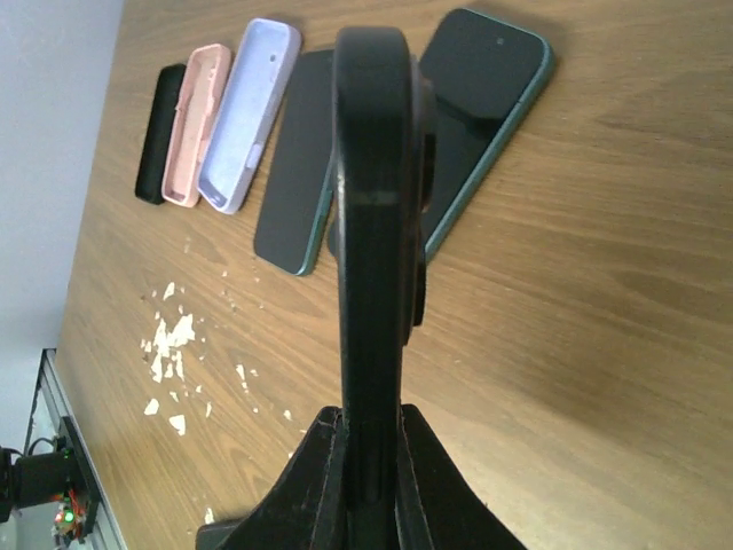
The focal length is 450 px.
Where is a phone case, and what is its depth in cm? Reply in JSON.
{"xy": [210, 62], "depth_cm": 42.9}
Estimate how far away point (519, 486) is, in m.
0.183
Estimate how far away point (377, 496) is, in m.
0.075
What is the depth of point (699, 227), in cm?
14.9
